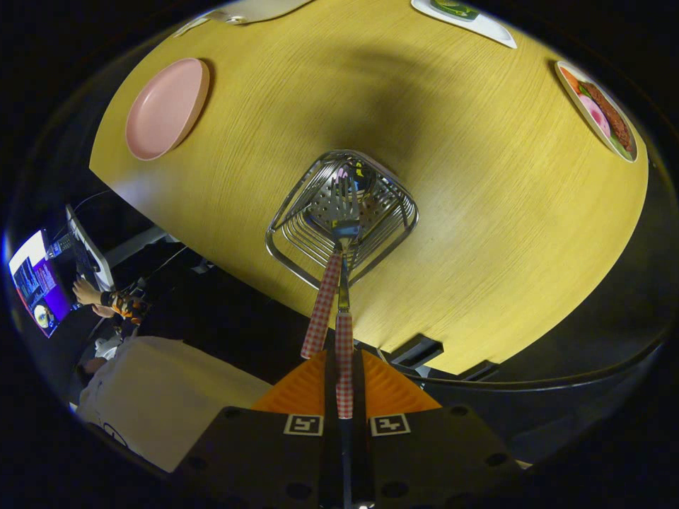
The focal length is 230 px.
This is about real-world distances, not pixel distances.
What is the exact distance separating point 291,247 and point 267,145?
13.8 centimetres

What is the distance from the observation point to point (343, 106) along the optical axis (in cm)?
18.2

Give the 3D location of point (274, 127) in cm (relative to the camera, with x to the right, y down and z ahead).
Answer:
(-6.9, -15.4, 20.3)

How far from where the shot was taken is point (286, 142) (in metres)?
0.211

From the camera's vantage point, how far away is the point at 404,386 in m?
0.087

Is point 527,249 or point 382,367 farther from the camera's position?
point 527,249

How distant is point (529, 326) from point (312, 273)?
0.353 metres

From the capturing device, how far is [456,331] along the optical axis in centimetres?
28.4

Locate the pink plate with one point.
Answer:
[165, 105]

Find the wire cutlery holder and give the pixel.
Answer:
(295, 244)

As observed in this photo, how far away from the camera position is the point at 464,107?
155 millimetres

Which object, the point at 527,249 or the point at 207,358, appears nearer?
the point at 527,249

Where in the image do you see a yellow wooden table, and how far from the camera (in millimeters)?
(490, 234), 213 millimeters

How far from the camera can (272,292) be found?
0.321 metres

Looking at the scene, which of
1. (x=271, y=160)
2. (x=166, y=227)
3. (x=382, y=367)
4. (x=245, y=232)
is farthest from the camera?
(x=166, y=227)

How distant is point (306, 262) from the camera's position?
0.915ft

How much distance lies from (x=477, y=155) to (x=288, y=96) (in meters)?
0.204

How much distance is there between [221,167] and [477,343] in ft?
1.497

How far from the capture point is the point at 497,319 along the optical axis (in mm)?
261

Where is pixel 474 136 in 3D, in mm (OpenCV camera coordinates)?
(129, -134, 169)

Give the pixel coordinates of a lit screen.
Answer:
(36, 283)
